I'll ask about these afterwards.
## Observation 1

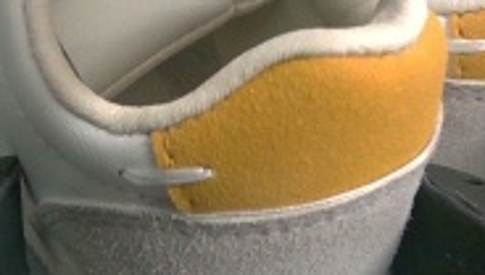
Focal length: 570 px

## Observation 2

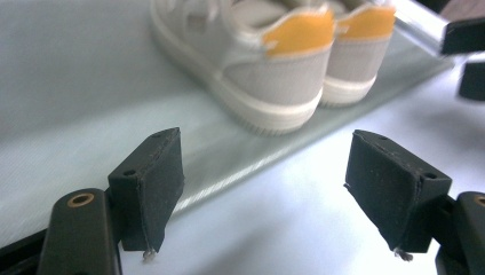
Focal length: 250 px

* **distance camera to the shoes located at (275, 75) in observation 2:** 132 mm
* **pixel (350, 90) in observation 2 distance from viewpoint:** 175 mm
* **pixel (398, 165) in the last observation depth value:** 72 mm
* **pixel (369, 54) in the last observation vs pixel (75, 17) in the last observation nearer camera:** Pixel (369, 54) in the last observation
